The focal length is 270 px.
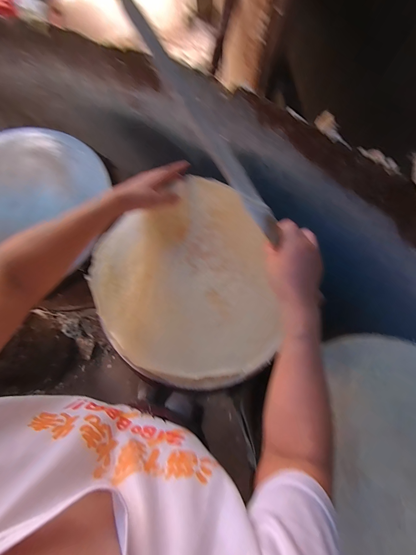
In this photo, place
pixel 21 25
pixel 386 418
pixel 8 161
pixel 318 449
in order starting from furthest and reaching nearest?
pixel 8 161, pixel 21 25, pixel 386 418, pixel 318 449

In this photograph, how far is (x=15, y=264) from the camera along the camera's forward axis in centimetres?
30.8

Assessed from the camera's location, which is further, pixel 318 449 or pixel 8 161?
pixel 8 161

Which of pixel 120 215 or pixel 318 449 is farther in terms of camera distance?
pixel 120 215

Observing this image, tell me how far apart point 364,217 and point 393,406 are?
1.080ft

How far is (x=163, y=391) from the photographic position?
1.164m

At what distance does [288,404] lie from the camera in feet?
1.059

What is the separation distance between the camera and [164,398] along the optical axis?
1142mm

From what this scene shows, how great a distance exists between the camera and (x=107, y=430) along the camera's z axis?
0.295m

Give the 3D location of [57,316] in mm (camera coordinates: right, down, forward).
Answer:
(-745, 190, 1320)

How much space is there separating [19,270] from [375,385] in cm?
54.3

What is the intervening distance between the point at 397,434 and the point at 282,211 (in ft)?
1.627

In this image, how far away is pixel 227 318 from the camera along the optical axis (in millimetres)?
476

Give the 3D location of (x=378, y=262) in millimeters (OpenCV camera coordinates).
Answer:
(353, -31, 551)

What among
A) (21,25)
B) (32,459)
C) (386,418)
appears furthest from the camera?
(21,25)

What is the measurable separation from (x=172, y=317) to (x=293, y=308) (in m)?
0.226

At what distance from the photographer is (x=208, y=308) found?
0.485 meters

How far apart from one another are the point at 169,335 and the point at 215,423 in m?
0.927

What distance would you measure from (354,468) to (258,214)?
0.416 meters

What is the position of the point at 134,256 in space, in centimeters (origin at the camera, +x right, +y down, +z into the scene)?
(-13.7, -3.9, 50.1)

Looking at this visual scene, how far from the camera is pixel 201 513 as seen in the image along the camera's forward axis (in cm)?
22.7

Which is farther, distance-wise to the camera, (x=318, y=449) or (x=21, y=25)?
(x=21, y=25)

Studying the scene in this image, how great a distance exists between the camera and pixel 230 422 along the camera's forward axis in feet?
3.916
